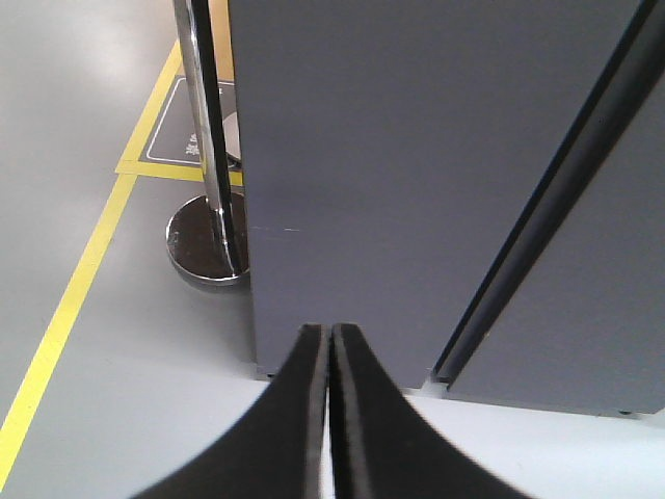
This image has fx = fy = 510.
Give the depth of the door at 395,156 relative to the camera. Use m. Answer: 0.615
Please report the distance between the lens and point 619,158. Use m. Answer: 0.600
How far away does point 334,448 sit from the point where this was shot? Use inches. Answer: 4.1
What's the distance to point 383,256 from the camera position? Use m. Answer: 0.772
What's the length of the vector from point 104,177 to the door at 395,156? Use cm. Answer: 120.9
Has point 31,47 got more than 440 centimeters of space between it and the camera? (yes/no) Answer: no
